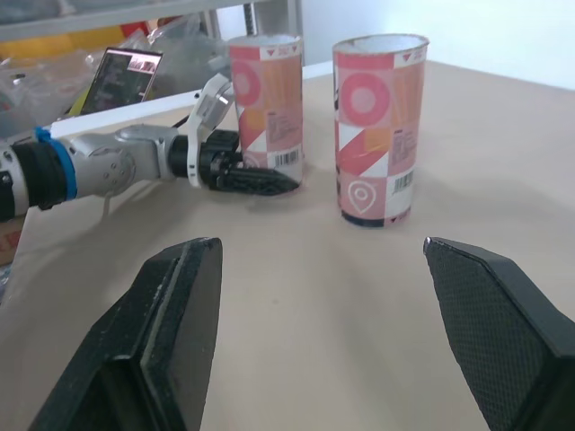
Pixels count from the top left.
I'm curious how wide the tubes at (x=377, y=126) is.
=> About 6.3 centimeters across.
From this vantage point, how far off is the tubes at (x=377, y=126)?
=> About 25.8 centimeters.
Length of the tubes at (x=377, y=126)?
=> Maybe 15.6 centimeters.
